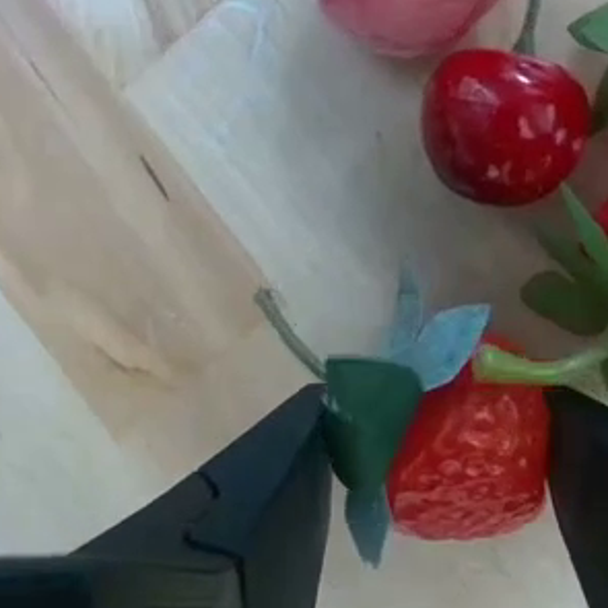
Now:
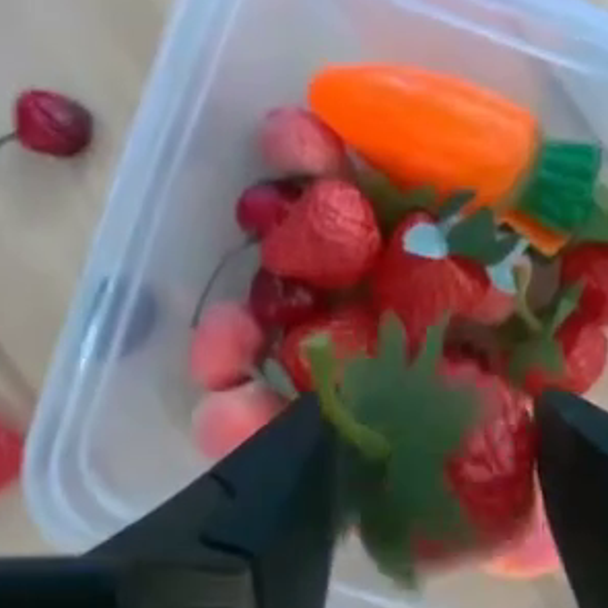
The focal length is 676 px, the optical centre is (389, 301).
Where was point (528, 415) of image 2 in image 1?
on the gripper
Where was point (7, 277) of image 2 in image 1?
out of view
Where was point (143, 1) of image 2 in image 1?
out of view
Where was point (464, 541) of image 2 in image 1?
moved
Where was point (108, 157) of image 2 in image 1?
out of view
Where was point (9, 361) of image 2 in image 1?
out of view
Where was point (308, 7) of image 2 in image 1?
out of view
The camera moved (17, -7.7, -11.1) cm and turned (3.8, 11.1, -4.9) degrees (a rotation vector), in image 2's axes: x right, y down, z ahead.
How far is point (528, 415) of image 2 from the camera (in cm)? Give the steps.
In image 1: it moves with the camera, so can't triangulate
Depth ≈ 10.4 cm
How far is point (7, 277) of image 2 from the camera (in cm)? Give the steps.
In image 1: out of view, so can't triangulate
Depth ≈ 22.6 cm
